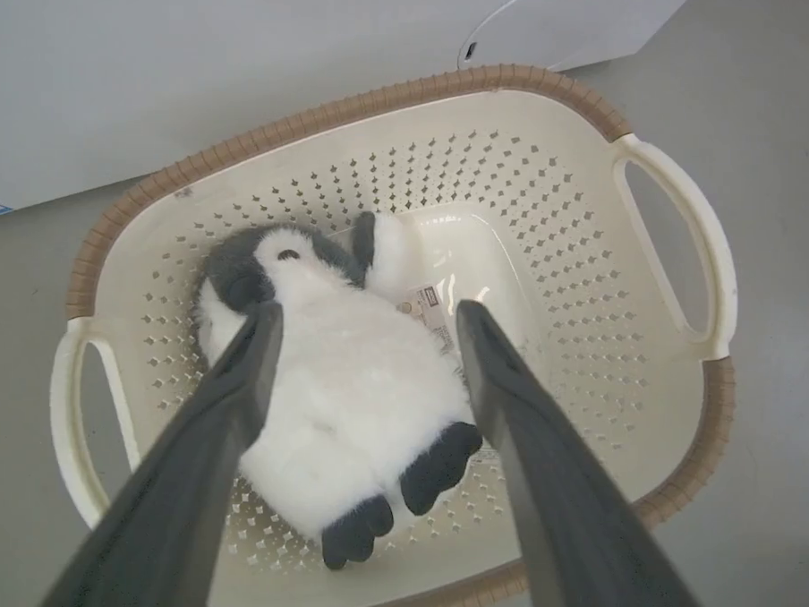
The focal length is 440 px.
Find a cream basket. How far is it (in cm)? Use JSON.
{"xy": [489, 149], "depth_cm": 27.1}
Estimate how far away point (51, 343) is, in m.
0.36
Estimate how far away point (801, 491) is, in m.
0.32
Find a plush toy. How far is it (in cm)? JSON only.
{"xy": [366, 445], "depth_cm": 22.5}
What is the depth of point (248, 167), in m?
0.24
